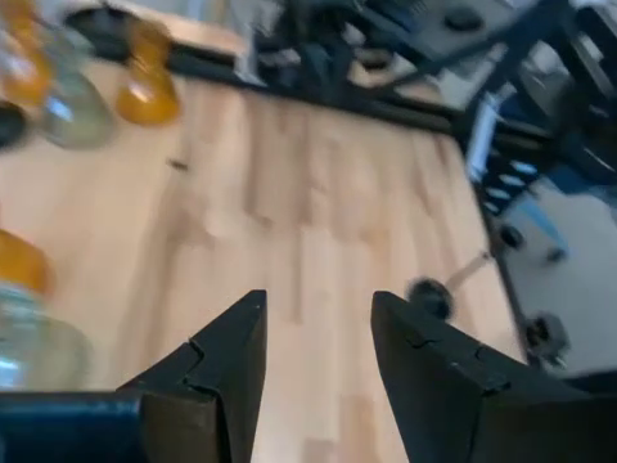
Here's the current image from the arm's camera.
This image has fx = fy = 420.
Between the surface at (282, 378) and the surface at (343, 151), the lens is nearest to the surface at (282, 378).
The camera sees the surface at (172, 163) at a depth of 58.9 centimeters.
The distance between the lens and the surface at (304, 180) is 64.7 centimeters.
Of the surface at (9, 313) and the surface at (580, 233), the one with the larger depth is the surface at (580, 233).
